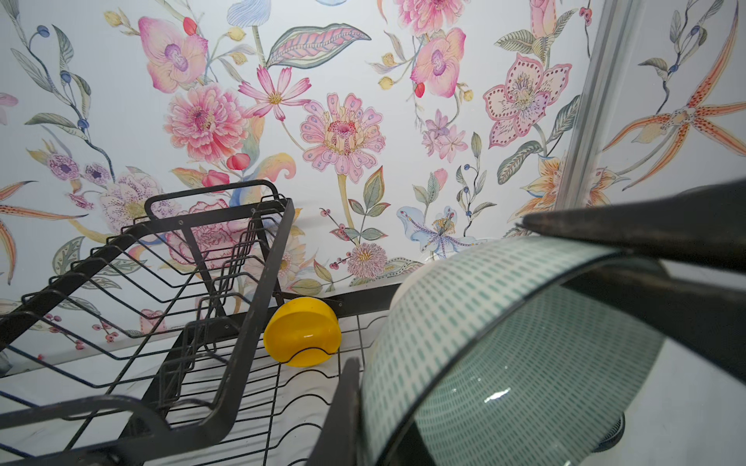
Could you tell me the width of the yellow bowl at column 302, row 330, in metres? ~0.116 m
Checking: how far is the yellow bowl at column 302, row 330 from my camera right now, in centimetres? ~40.9 cm
